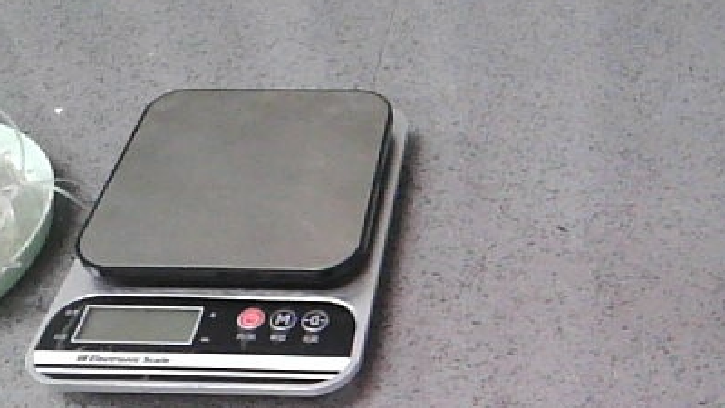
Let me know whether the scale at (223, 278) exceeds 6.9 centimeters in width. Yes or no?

yes

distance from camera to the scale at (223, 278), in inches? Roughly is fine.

Somewhere near 16 inches.

